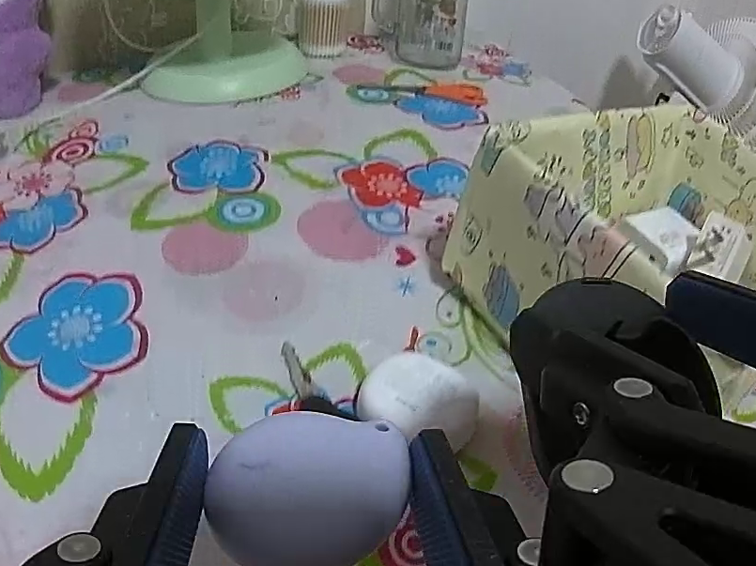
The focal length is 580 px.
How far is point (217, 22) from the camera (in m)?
0.519
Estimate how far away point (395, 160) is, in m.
0.430
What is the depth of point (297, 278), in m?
0.328
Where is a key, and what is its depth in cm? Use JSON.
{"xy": [297, 373], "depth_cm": 27.5}
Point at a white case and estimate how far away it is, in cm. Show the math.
Pixel: (419, 391)
Edges: (366, 376), (478, 420)
Span in the image = √((478 − 366)² + (420 − 376)²) = 120 px
Real span ≈ 5.3 cm
Depth = focal length × real span / span in the image = 580 × 5.3 / 120 = 25.6 cm
